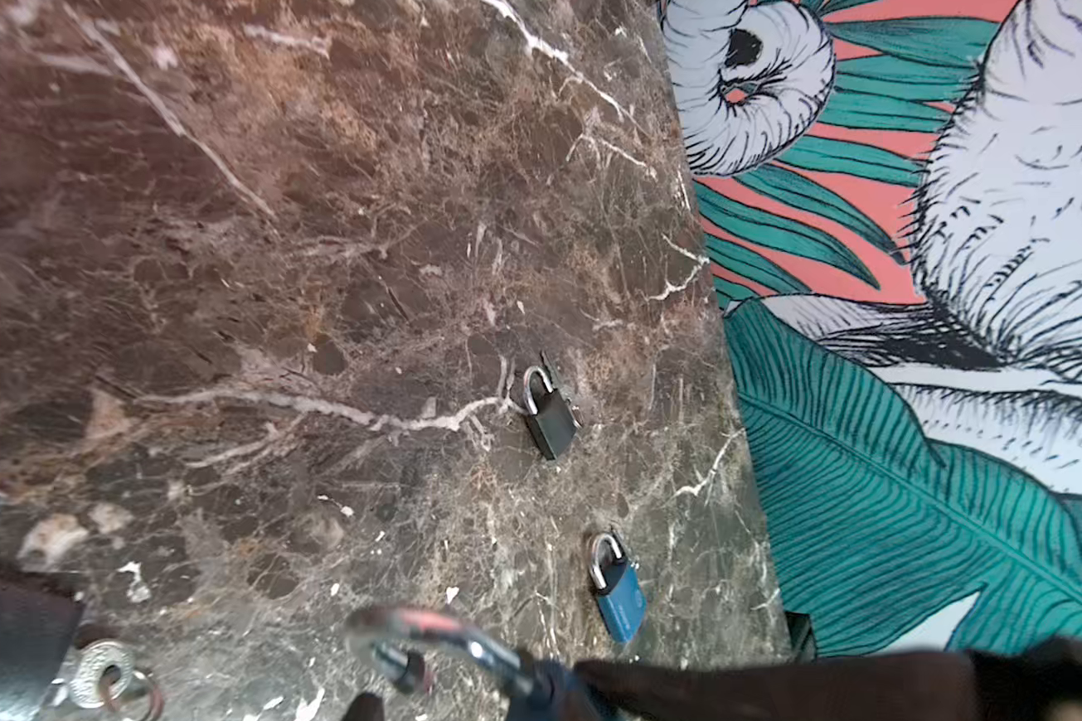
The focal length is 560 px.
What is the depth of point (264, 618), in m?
0.201
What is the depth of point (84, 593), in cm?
16.4
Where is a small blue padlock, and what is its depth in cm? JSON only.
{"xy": [619, 597], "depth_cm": 35.1}
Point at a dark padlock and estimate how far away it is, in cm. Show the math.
Position in the image: (553, 424)
Edges: (526, 371), (566, 451)
Apparent span = sqrt((566 - 526)^2 + (451 - 371)^2) = 89 px
Actual span ≈ 5.1 cm
Depth = focal length * actual span / apparent span = 560 * 5.1 / 89 = 32.1 cm
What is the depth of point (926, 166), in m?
0.533
